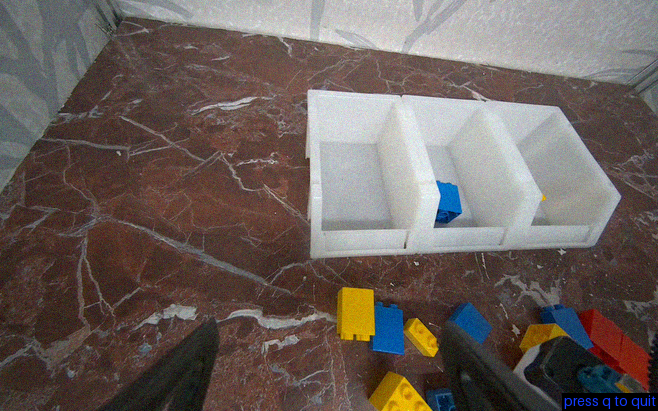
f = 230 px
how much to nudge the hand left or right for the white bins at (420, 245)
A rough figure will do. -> 10 centimeters to the right.
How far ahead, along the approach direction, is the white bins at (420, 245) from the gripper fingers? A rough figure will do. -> 14 centimeters.
